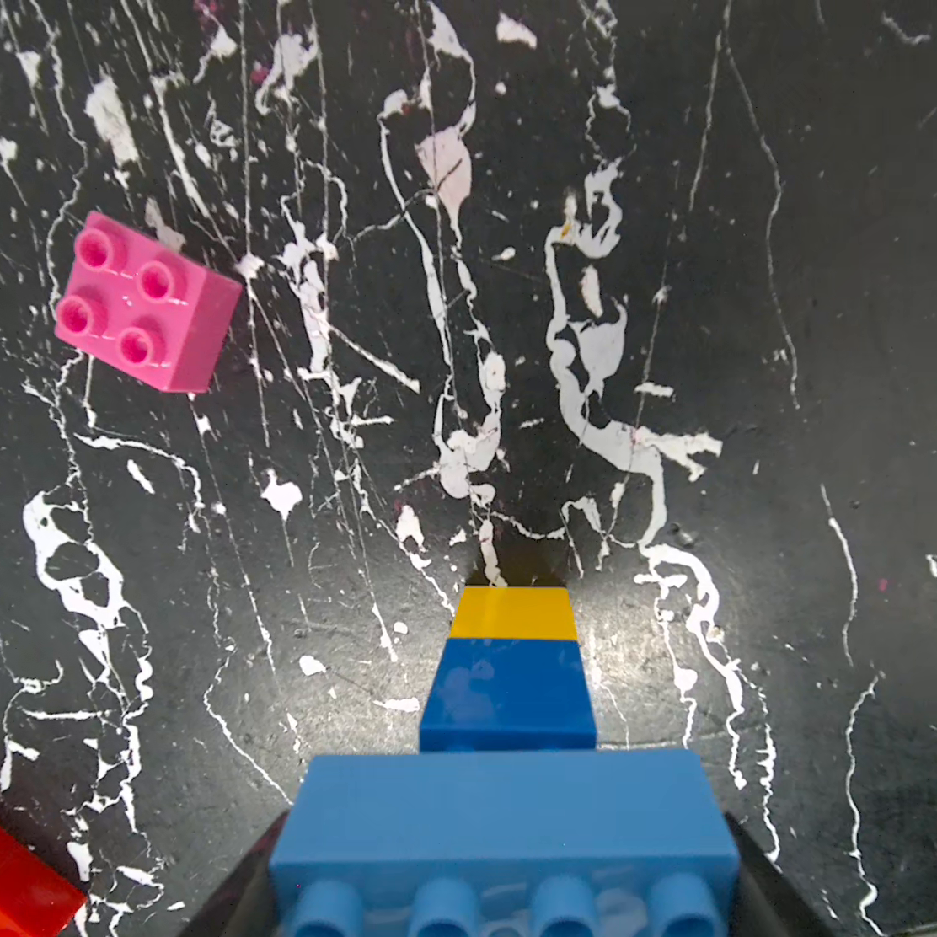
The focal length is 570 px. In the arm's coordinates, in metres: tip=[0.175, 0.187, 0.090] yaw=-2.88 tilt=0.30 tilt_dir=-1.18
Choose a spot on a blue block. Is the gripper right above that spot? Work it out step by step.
Blue block: at (507, 700)
Where the gripper would land: (519, 835)
Error right in the picture ≈ -0.004 m
Error up in the picture ≈ 0.013 m
Picture right, in the arm's axes = (cos(yaw), sin(yaw)) = (cos(-2.88), sin(-2.88)) = (-0.966, -0.259)
Picture up, in the arm's axes = (-sin(yaw), cos(yaw)) = (0.259, -0.966)
Move = error right × picture right + error up × picture up = -0.004 × (-0.966, -0.259) + 0.013 × (0.259, -0.966) = (0.007, -0.012) m
New position = tip + move = (0.175, 0.187) + (0.007, -0.012) = (0.182, 0.175) m
Length of the move = √(0.007² + (-0.012)²) = 0.014 m
Lined up (within 0.02 m)? 0.014 < 0.02, so yes
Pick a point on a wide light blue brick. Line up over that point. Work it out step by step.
Wide light blue brick: at (490, 879)
Where the gripper would land: (519, 835)
Error right in the picture ≈ -0.003 m
Error up in the picture ≈ 0.013 m, ignoring height (the point only appears below the landing spot because of the viewpoint)
Picture right, in the arm's axes = (cos(yaw), sin(yaw)) = (cos(-2.88), sin(-2.88)) = (-0.966, -0.259)
Picture up, in the arm's axes = (-sin(yaw), cos(yaw)) = (0.259, -0.966)
Move = error right × picture right + error up × picture up = -0.003 × (-0.966, -0.259) + 0.013 × (0.259, -0.966) = (0.006, -0.012) m
New position = tip + move = (0.175, 0.187) + (0.006, -0.012) = (0.181, 0.175) m
Length of the move = √(0.006² + (-0.012)²) = 0.013 m
Lined up before the move (within 0.02 m)? 0.013 < 0.02, so yes
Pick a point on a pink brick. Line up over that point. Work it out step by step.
Pink brick: at (147, 310)
Where the gripper would land: (519, 835)
Error right in the picture ≈ -0.100 m
Error up in the picture ≈ 0.089 m
Picture right, in the arm's axes = (cos(yaw), sin(yaw)) = (cos(-2.88), sin(-2.88)) = (-0.966, -0.259)
Picture up, in the arm's axes = (-sin(yaw), cos(yaw)) = (0.259, -0.966)
Move = error right × picture right + error up × picture up = -0.100 × (-0.966, -0.259) + 0.089 × (0.259, -0.966) = (0.120, -0.060) m
New position = tip + move = (0.175, 0.187) + (0.120, -0.060) = (0.295, 0.127) m
Length of the move = √(0.120² + (-0.060)²) = 0.134 m
Lined up before the move (within 0.02 m)? 0.134 ≥ 0.02, so no
